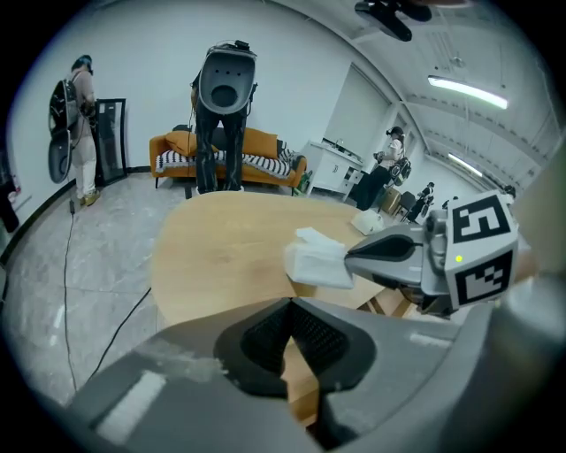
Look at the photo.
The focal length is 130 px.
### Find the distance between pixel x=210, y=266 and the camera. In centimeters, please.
22.8 cm

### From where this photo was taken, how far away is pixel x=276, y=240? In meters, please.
0.344 m

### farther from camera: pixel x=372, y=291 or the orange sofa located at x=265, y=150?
the orange sofa located at x=265, y=150

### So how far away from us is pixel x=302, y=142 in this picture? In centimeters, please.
190.5 cm

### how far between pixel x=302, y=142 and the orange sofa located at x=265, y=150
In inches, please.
28.3 in

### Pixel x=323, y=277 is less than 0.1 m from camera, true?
no

